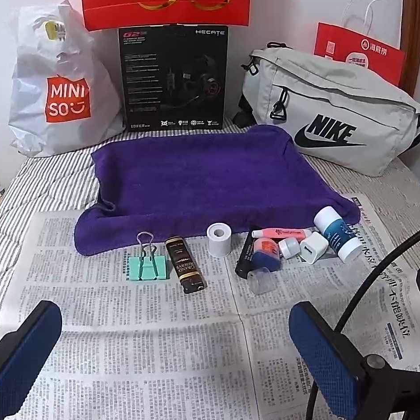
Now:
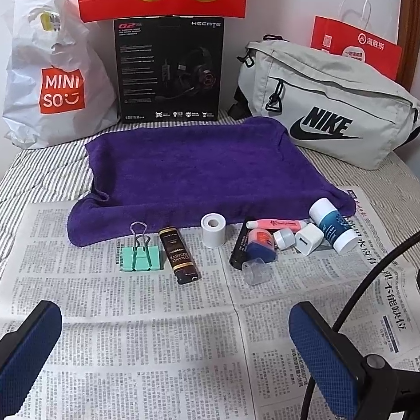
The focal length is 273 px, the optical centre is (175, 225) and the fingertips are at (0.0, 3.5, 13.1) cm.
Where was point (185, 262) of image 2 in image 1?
[191, 271]
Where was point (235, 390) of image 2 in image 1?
[241, 397]
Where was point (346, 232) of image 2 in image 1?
[350, 240]
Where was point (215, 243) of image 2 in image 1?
[221, 252]
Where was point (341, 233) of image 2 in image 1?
[345, 241]
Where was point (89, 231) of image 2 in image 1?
[95, 240]
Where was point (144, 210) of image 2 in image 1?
[150, 219]
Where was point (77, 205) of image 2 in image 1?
[84, 215]
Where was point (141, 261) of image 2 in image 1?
[148, 270]
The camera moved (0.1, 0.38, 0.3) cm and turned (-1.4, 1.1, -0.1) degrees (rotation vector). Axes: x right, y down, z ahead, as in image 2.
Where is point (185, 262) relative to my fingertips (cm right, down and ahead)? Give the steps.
Match in image 1: (191, 271)
Lens distortion: small
Corrected for the turn = (191, 271) rotated by (1.4, -1.1, 0.1) degrees = (186, 264)
Shift in y = 264 - 262 = 2 px, too small to triangulate
Estimated depth ≈ 29.8 cm
Right of the camera = (x - centre x) · depth / focal length = (185 - 175) · 29.8 / 273 = 1.1 cm
Down from the camera = (y - centre y) · depth / focal length = (262 - 225) · 29.8 / 273 = 4.0 cm
Offset = (right, down, depth) - fingertips = (1.1, 4.0, 29.8) - (0.0, 3.5, 13.1) = (1.1, 0.5, 16.7) cm
Between the fingers? no
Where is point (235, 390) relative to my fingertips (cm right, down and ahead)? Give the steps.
Match in image 1: (241, 397)
Lens distortion: too large to triangulate
Estimated depth ≈ 20.3 cm
Right of the camera ≈ 5.3 cm
Down from the camera ≈ 14.4 cm
Offset = (right, down, depth) - fingertips = (5.3, 14.4, 20.3) - (0.0, 3.5, 13.1) = (5.3, 10.9, 7.2) cm
Between the fingers? no
